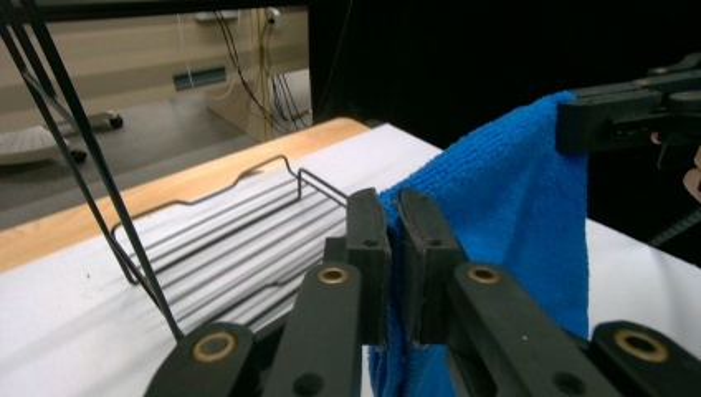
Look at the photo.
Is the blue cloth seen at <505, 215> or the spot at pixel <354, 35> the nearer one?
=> the blue cloth seen at <505, 215>
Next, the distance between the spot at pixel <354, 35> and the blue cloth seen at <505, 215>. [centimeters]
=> 136.7 cm
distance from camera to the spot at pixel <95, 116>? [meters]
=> 1.743 m
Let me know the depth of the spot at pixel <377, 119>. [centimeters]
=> 162.6 cm
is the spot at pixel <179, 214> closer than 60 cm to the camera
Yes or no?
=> yes
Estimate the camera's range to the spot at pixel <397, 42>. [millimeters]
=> 1431 mm
